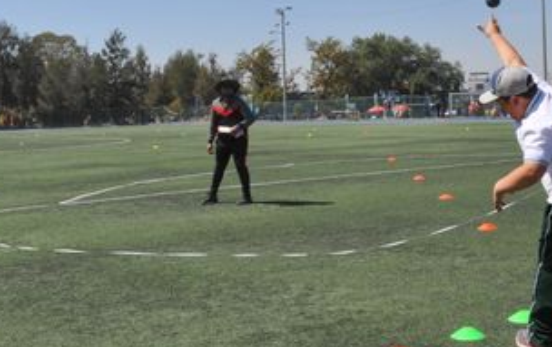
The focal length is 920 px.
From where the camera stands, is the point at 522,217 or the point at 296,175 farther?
the point at 296,175

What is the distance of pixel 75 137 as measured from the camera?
5819 cm

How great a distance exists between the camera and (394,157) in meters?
26.1

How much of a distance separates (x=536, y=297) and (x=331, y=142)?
3219cm

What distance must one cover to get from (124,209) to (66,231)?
2.51m

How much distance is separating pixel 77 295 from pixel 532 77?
179 inches

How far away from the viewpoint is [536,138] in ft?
17.7

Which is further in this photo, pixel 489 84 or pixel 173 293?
pixel 173 293

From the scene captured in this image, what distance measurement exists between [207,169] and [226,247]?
1247cm

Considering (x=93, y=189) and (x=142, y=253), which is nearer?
(x=142, y=253)

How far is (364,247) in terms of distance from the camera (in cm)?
1029

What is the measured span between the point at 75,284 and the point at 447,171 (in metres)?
12.8

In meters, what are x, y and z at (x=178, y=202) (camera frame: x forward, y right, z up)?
(15.66, -1.64, -0.50)

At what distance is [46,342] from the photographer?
6620 mm

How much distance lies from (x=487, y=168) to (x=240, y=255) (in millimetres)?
12049

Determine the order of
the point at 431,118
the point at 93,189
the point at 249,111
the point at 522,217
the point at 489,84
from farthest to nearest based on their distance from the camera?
the point at 431,118
the point at 93,189
the point at 249,111
the point at 522,217
the point at 489,84

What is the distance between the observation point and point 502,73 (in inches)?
223

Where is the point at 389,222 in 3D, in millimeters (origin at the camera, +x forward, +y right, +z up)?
(12281, 1524, -658)

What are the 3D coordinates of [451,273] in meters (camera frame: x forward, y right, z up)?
(8.61, 1.66, -0.94)

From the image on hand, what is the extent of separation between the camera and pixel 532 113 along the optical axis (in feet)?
18.2

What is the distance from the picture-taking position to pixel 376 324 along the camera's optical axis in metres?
6.82

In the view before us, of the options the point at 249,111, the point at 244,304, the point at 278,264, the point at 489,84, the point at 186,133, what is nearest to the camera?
the point at 489,84

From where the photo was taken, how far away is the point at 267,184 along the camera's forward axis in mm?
18482
